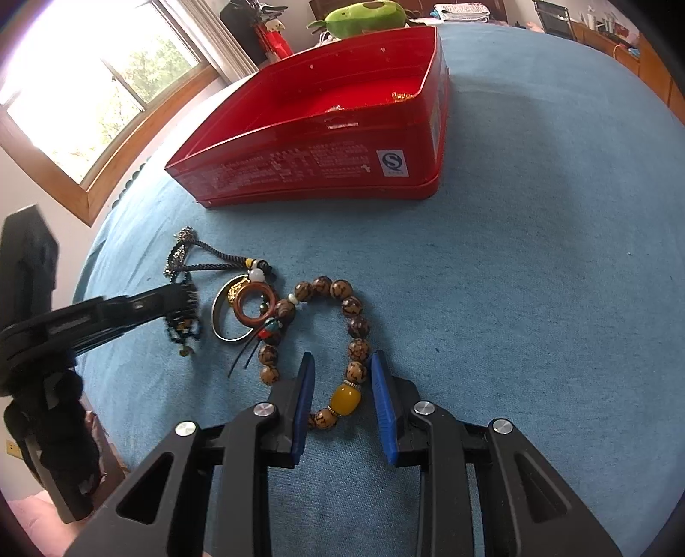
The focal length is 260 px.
How far does the amber bead at x=344, y=399 sit from the surface at x=427, y=451?
A. 8.6 cm
B. 5.8 cm
Answer: B
How far away does the amber bead at x=344, y=399 sit from the point where this was shot?
A. 22.7 cm
B. 16.2 cm
C. 11.5 cm
Answer: C
How far away from the viewer does the surface at x=427, y=451 sit?
A. 11.7 cm
B. 6.2 cm
Answer: B
What's the depth to the surface at x=369, y=190?
A. 15.9 cm
B. 25.3 cm
Answer: A
